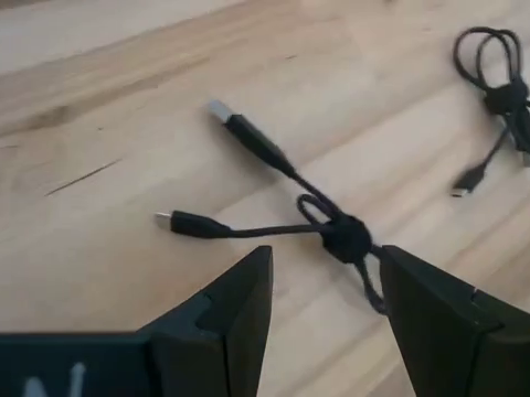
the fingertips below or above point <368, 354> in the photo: above
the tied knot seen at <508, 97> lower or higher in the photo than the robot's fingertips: higher
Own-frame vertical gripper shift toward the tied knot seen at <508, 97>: up
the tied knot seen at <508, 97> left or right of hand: right
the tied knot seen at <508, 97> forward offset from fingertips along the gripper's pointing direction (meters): 0.146
